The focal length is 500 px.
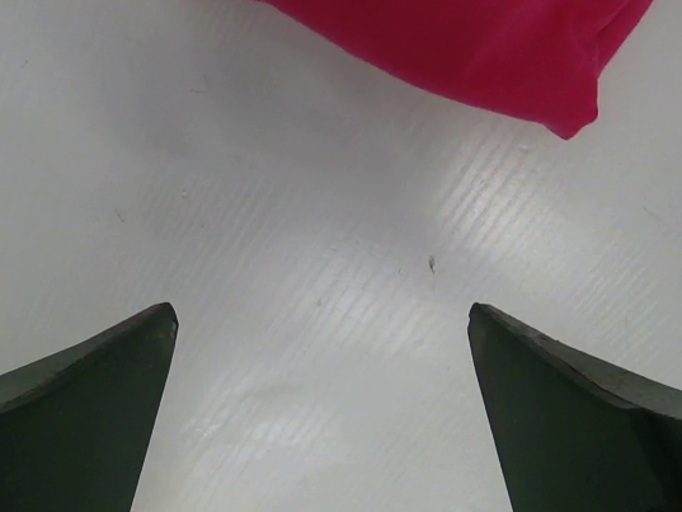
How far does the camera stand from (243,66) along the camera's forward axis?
0.583ft

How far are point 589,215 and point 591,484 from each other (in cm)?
13.7

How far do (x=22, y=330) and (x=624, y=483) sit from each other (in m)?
0.242

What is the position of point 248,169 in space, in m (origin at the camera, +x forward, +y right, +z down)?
(0.192, -0.036, -0.033)

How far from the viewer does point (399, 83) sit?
7.03 inches

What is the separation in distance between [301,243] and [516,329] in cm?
10.5

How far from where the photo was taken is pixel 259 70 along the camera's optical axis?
0.178 meters

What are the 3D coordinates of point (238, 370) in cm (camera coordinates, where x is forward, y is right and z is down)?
(22.9, -4.8, 5.3)

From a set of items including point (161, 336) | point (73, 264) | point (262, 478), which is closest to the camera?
point (161, 336)

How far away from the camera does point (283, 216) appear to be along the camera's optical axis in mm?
199

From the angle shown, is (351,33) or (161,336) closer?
(161,336)

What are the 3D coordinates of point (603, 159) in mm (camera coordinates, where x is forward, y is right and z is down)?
(187, 98, -36)

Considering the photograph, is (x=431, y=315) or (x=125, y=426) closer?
(x=125, y=426)

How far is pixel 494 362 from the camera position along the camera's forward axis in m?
0.129

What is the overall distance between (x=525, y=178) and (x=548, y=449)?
11.8 centimetres

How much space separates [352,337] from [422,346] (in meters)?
0.031

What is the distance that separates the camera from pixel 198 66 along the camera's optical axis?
17.8cm

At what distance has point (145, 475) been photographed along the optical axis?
0.256 m

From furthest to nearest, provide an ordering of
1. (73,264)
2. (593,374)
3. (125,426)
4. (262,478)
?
(262,478)
(73,264)
(125,426)
(593,374)

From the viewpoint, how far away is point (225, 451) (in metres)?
0.248

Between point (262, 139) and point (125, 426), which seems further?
point (262, 139)

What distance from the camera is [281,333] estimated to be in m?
0.221
